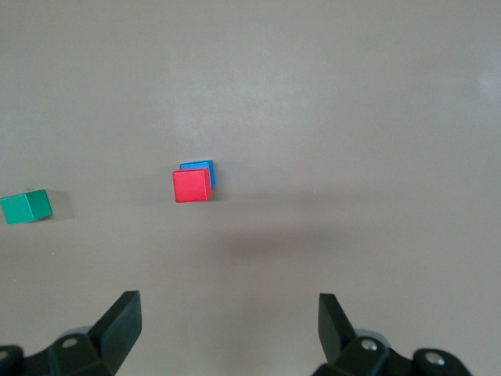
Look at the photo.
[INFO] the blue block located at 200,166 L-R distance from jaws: Left by 7.3 centimeters.
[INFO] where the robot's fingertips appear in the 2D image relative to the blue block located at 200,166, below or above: Below.
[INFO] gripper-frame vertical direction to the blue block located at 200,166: Up.
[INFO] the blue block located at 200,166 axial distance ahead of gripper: 35.7 centimeters.
